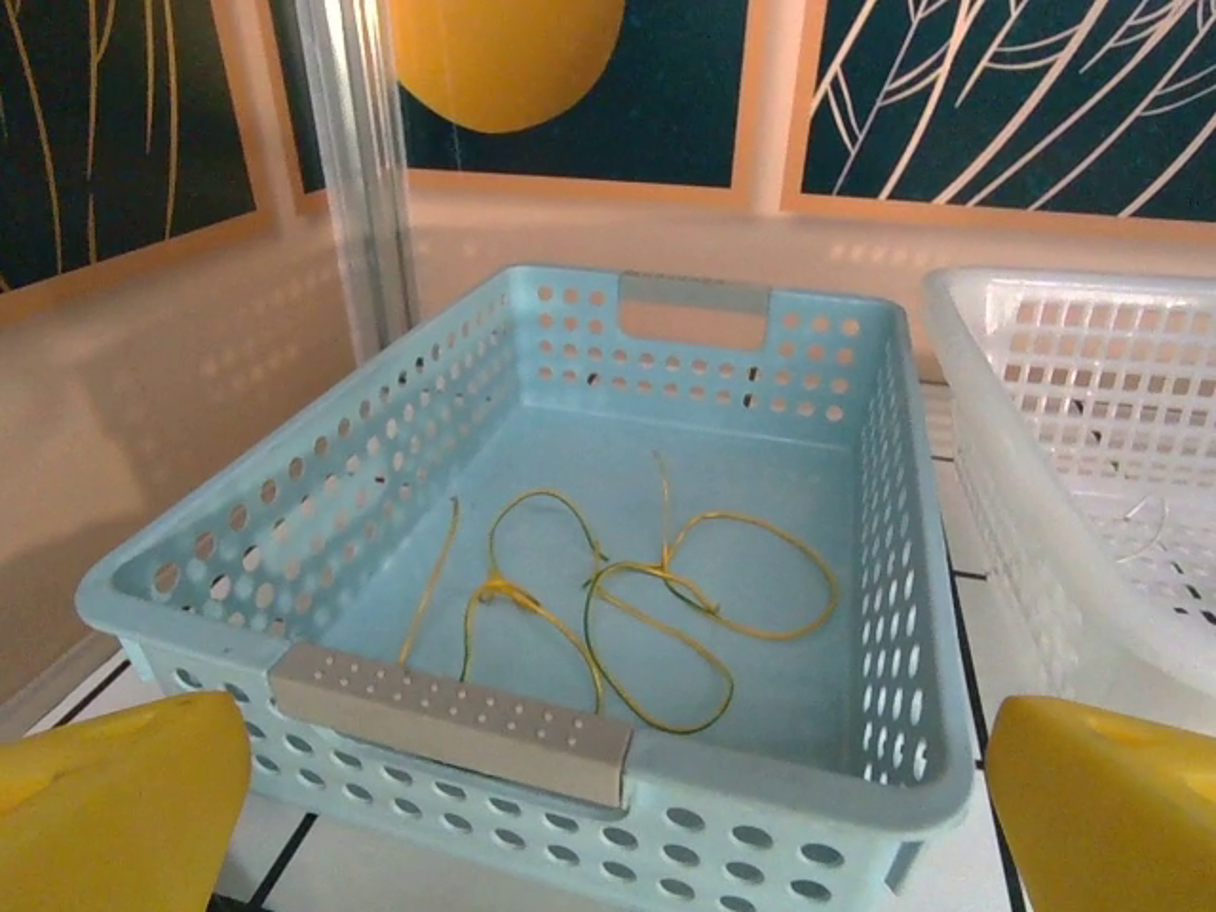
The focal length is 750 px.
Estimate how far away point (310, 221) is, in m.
0.467
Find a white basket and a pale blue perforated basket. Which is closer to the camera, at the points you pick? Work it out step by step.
White basket: pixel (1083, 375), depth ≈ 34.6 cm
Pale blue perforated basket: pixel (800, 806), depth ≈ 13.7 cm
Comparison: 13.7 < 34.6
Answer: pale blue perforated basket
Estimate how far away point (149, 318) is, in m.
0.362
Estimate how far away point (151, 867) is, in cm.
7.6
